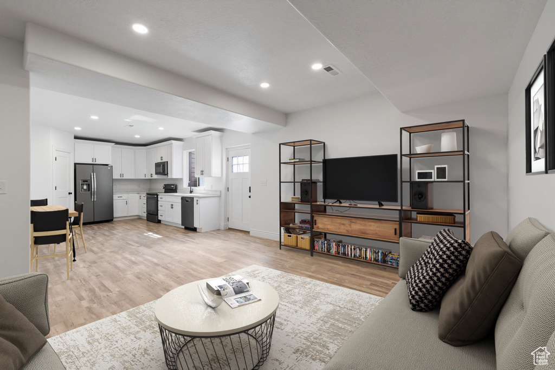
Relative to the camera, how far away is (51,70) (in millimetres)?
2471

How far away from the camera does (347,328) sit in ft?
7.00

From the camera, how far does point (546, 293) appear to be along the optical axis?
76cm

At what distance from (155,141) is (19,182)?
20.3 feet

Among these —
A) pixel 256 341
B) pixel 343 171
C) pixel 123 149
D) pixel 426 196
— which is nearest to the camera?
pixel 256 341

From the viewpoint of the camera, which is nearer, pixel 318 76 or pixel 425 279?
pixel 425 279

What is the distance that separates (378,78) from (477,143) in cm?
172

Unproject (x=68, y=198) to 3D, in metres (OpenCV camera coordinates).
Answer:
(-5.35, 0.35, 6.75)

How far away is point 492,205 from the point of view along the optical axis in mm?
3168

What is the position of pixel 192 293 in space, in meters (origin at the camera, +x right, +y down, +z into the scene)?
(-0.61, 0.78, 1.90)

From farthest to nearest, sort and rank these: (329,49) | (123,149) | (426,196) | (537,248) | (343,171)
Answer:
(123,149)
(343,171)
(426,196)
(329,49)
(537,248)

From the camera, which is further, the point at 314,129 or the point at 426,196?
the point at 314,129

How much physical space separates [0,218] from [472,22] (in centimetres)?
406

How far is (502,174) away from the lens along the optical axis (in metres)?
3.11

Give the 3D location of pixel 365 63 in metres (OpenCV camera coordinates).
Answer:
(0.75, -1.03, 2.25)

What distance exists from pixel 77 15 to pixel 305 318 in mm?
3099

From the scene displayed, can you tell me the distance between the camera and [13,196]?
2.46 m

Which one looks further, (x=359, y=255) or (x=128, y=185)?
(x=128, y=185)

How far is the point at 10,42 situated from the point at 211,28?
75.1 inches

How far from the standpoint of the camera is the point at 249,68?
3041 millimetres

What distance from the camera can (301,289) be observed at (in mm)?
2900

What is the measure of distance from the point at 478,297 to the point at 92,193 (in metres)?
8.66

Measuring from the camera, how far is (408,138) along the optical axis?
3.67 meters
